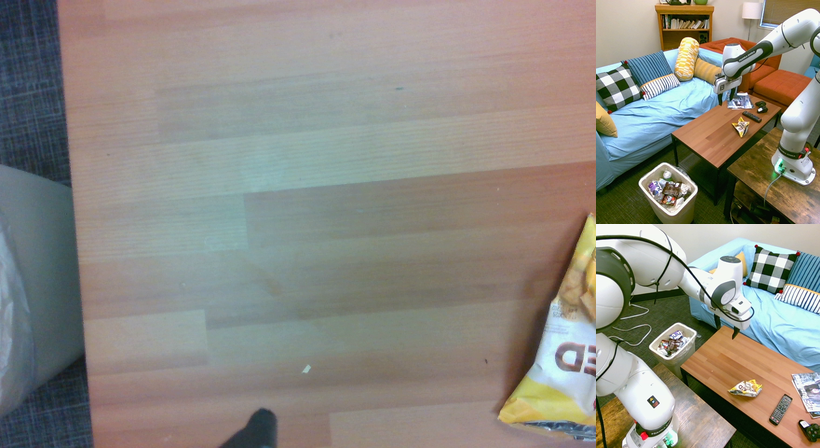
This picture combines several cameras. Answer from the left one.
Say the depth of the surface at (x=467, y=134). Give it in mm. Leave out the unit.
444

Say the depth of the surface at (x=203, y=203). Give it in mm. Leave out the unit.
448

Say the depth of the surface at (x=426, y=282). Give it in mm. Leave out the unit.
442

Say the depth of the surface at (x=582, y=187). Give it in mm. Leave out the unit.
441

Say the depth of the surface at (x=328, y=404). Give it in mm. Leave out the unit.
442

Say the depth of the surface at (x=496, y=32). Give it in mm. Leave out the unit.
446

